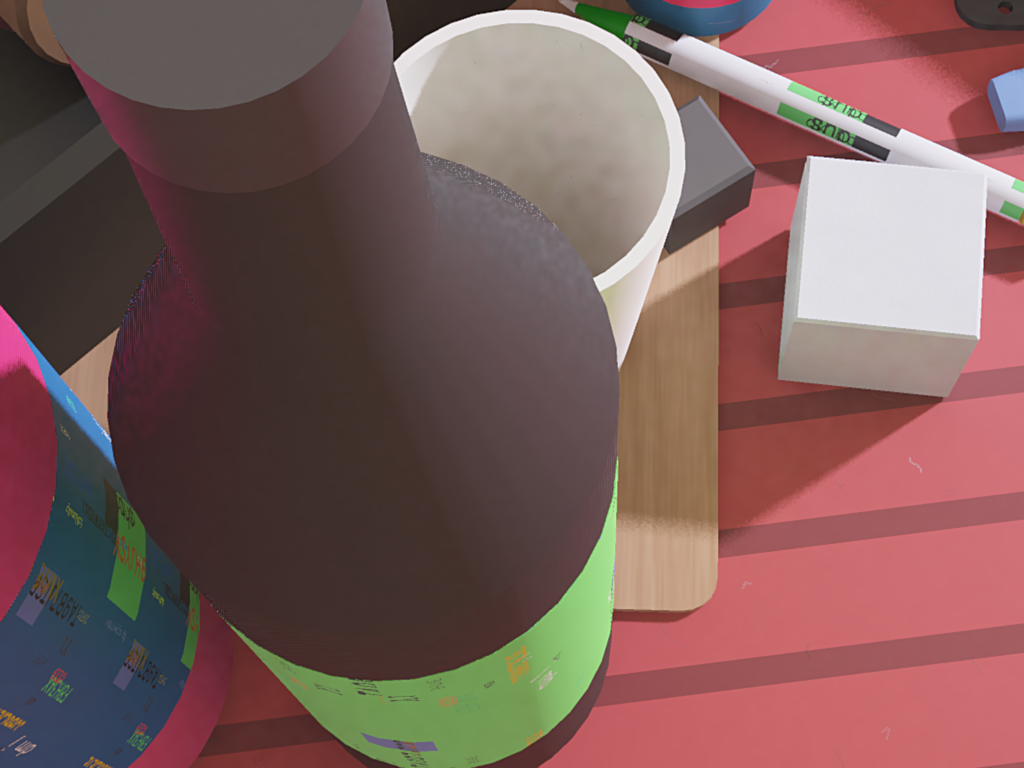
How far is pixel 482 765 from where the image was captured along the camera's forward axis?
1.315 feet

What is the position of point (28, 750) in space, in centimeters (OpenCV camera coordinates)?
(-9.1, 6.9, 34.9)

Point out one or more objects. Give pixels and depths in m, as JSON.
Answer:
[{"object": "block", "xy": [883, 276], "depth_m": 0.432}]

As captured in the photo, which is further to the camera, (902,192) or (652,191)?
(902,192)

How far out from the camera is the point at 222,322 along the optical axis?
214 millimetres

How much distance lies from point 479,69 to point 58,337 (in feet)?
0.439

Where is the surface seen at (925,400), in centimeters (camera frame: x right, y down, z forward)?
(10.4, 0.4, 46.6)

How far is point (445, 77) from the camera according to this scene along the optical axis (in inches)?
15.64

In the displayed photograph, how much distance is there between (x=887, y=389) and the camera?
1.528ft

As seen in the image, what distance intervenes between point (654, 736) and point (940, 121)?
180mm

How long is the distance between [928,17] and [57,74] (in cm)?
23.7

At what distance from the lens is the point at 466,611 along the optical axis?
263mm

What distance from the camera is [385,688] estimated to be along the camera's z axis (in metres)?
0.302

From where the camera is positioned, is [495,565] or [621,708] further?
[621,708]

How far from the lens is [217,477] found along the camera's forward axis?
9.57 inches

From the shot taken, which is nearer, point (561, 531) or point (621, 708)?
point (561, 531)

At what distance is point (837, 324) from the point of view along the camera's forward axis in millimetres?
429

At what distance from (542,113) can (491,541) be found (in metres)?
0.183
